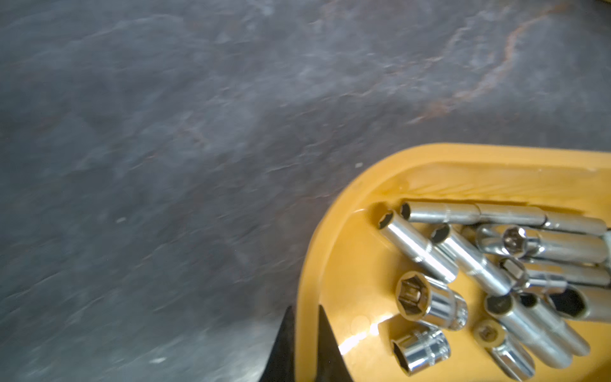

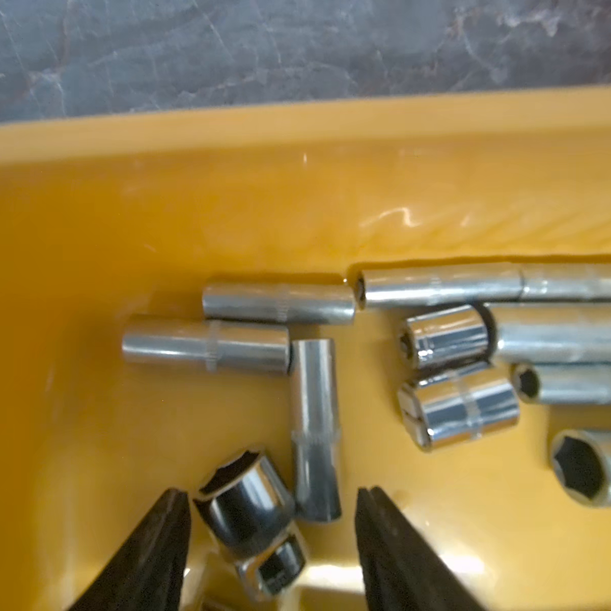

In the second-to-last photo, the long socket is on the right.
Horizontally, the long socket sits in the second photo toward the left.
